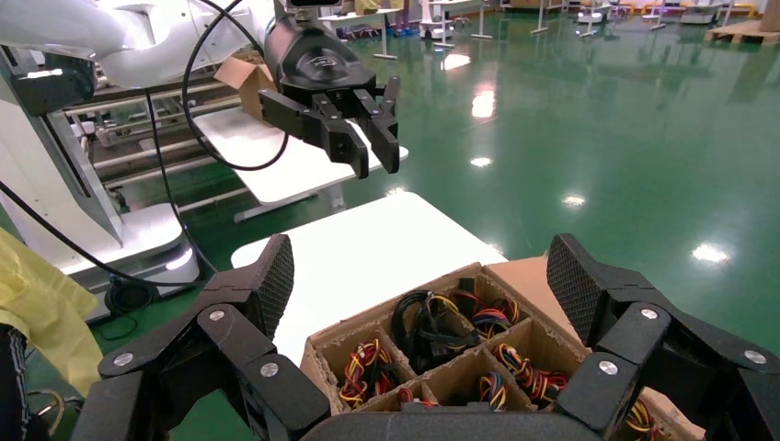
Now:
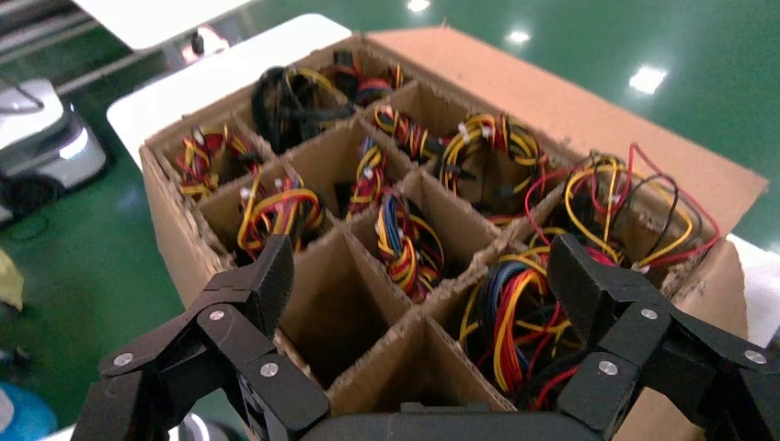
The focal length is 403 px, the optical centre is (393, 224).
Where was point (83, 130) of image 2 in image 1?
[189, 249]
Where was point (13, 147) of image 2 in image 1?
[134, 257]
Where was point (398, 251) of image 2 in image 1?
out of view
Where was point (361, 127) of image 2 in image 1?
[484, 356]
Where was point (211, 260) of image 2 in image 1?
out of view
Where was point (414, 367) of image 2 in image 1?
out of view
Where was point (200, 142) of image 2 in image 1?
[361, 357]
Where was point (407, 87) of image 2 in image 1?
[522, 322]
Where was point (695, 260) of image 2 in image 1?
out of view
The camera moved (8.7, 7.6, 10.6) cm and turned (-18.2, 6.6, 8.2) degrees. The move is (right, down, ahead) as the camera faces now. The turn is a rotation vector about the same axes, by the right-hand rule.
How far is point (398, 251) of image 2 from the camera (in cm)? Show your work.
Match in image 1: out of view, so can't triangulate
Depth ≈ 25.7 cm
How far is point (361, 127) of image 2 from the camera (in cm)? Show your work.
Match in image 1: (484, 356)
Lens distortion: small
Corrected for the turn = (484, 356) rotated by (18.2, -6.6, -8.2) degrees = (441, 213)
Disparity in y = 213 - 127 = 86 px
Pixels from centre = 213 - 224 = -11 px
Depth = (focal length · move down - pixels from centre · move ahead) / disparity = (403 · 7.6 - (-11) · 10.6) / 86 = (3062.8 - (-116.6)) / 86 = 3179.4 / 86 = 37.0 cm
